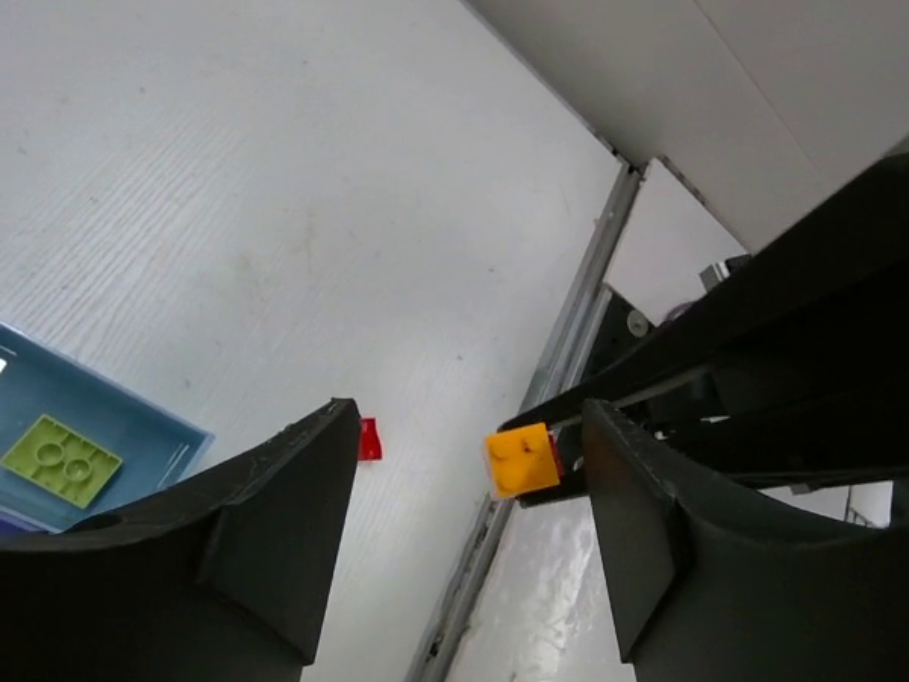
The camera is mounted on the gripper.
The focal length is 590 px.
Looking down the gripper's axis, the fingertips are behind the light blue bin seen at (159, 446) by 102 millimetres.
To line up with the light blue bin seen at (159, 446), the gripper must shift left.
